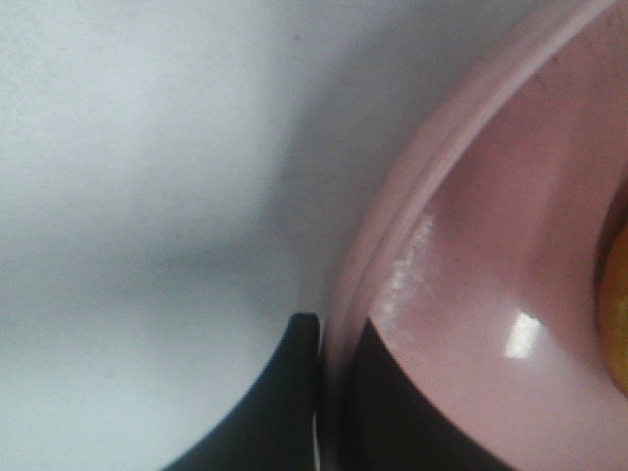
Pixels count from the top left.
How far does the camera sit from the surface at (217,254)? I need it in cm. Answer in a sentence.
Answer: Seen from the camera, the surface at (217,254) lies at a depth of 11.9 centimetres.
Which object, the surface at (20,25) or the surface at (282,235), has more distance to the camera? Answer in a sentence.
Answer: Ranking the surface at (20,25) and the surface at (282,235) by depth, the farther comes out as the surface at (282,235).
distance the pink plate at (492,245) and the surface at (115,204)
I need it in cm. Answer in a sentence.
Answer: The vector from the pink plate at (492,245) to the surface at (115,204) has a length of 8.2 centimetres.
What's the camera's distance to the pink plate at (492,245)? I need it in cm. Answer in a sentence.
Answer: Along the camera's viewing axis, the pink plate at (492,245) is 11.9 centimetres out.
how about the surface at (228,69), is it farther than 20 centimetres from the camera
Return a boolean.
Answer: false
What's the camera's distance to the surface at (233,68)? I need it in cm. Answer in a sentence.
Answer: Measured from the camera, the surface at (233,68) is 10.4 centimetres away.
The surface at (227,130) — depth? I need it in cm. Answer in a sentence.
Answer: The distance from the camera to the surface at (227,130) is 10.9 centimetres.
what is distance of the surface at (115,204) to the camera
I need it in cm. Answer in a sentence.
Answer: From the viewpoint of this photo, the surface at (115,204) is 10.9 centimetres away.
